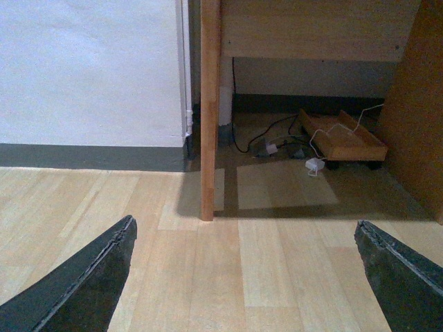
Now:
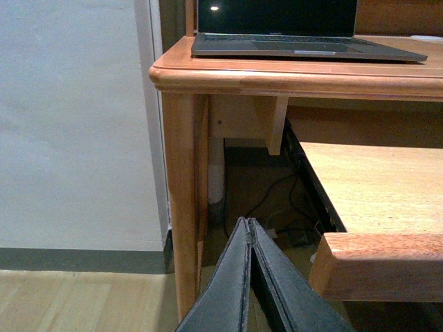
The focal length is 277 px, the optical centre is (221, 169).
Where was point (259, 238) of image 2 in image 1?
on the gripper
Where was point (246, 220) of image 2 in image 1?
on the gripper
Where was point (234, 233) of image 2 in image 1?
on the gripper
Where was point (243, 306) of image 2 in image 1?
on the gripper
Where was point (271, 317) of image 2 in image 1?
on the gripper
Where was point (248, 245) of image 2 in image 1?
on the gripper
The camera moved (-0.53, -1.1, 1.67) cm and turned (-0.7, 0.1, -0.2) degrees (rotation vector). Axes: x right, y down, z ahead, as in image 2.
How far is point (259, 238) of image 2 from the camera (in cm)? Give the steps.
In image 1: it moves with the camera, so can't triangulate
Estimated depth ≈ 8.6 cm
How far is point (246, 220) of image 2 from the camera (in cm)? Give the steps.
In image 1: it moves with the camera, so can't triangulate
Estimated depth ≈ 9.8 cm
